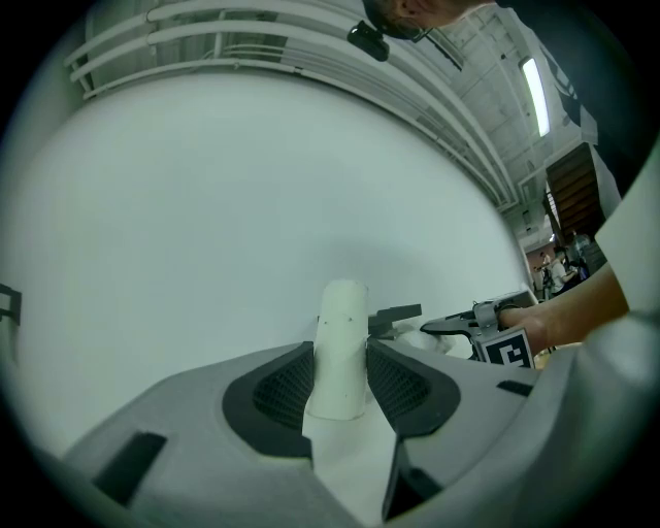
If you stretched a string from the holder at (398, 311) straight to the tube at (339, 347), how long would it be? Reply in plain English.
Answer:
approx 6.5 inches
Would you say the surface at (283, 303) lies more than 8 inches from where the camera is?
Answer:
yep
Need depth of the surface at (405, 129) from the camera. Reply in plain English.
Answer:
Depth: 41.4 inches.
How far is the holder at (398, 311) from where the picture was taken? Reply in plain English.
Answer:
I'd estimate 9.4 inches.
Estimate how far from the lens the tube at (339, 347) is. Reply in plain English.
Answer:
Depth: 4.3 inches.
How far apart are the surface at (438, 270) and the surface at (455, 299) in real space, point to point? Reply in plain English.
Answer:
About 5.0 inches.
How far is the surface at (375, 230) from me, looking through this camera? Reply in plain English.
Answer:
The depth is 15.8 inches.
